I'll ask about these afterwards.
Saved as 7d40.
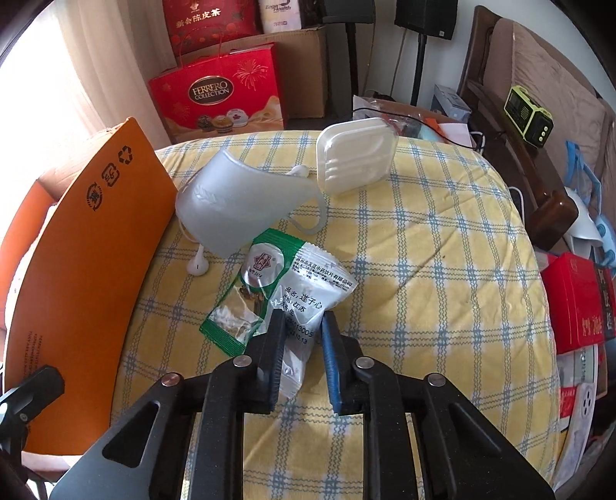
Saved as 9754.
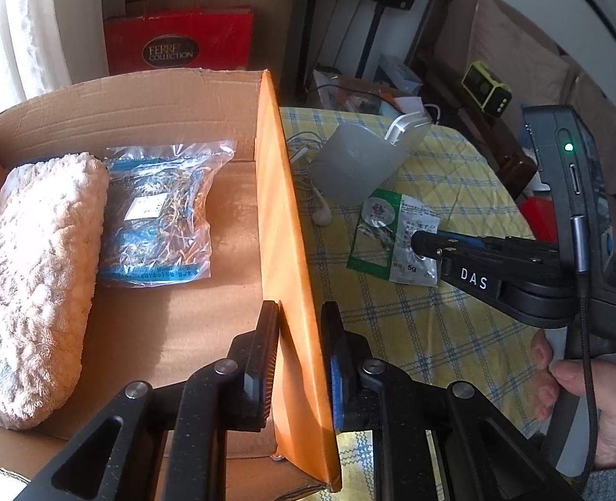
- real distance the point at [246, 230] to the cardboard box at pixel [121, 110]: 15 cm.
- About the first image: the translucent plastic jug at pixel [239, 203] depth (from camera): 12 cm.
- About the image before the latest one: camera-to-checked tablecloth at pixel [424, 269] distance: 14 cm.
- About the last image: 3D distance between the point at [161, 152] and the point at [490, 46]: 98 cm.
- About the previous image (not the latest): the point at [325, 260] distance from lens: 14 cm.
